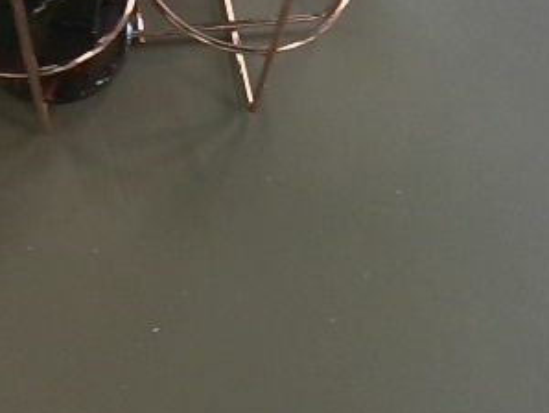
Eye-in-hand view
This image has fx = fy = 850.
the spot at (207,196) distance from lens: 36.2 centimetres
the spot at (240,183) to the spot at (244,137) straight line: 2.1 centimetres
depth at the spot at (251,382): 34.2 centimetres
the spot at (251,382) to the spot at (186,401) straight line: 2.6 centimetres
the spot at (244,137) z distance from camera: 37.3 centimetres
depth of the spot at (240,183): 36.7 centimetres
